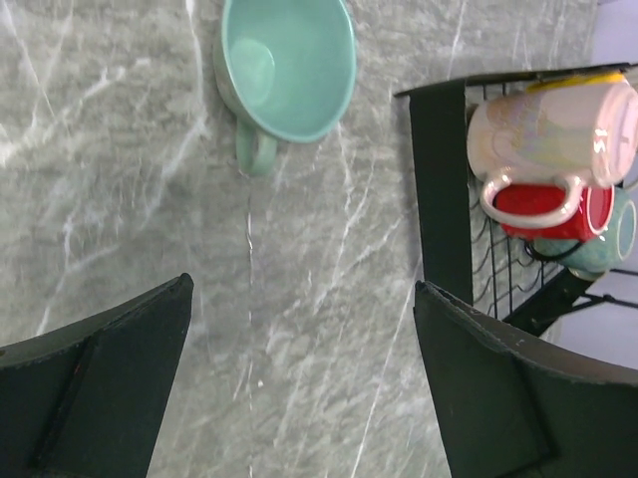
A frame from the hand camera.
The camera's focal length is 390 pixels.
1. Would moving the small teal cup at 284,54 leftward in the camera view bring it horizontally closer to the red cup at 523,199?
no
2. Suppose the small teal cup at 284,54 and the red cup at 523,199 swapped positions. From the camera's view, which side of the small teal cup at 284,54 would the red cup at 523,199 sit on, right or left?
left
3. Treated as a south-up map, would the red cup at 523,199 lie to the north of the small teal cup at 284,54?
yes
